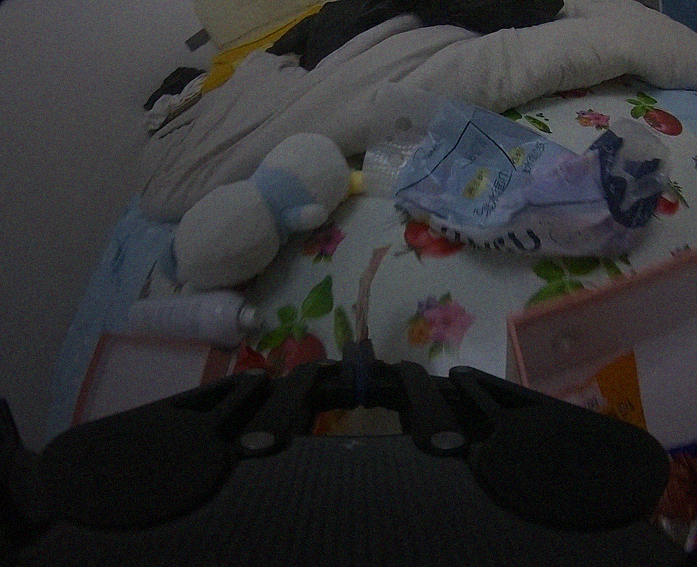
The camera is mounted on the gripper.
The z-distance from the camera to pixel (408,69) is 40.3 cm.
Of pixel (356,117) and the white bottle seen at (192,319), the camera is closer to the white bottle seen at (192,319).
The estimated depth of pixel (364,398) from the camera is 9.5 cm.
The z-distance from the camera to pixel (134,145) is 135.7 cm.
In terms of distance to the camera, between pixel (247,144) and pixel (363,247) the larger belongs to pixel (247,144).
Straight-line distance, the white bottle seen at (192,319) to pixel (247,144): 29.2 cm.
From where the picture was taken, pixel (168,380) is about 35.2 cm away.
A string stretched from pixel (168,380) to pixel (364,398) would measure 36.7 cm.
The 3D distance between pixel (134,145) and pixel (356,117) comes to 160.0 cm.
